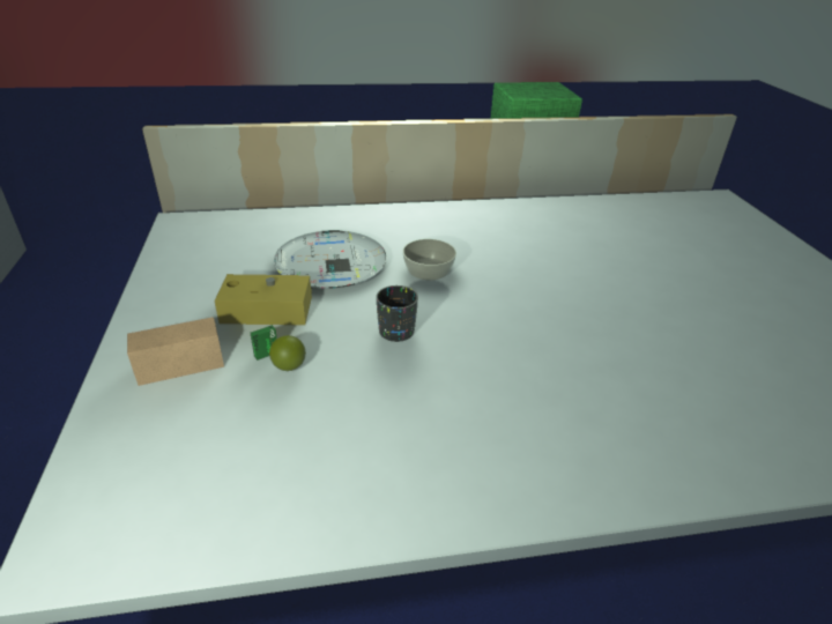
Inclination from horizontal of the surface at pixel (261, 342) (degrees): 90
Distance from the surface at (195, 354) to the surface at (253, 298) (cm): 15
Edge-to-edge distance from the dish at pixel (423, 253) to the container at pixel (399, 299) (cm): 13
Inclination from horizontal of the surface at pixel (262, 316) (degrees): 90
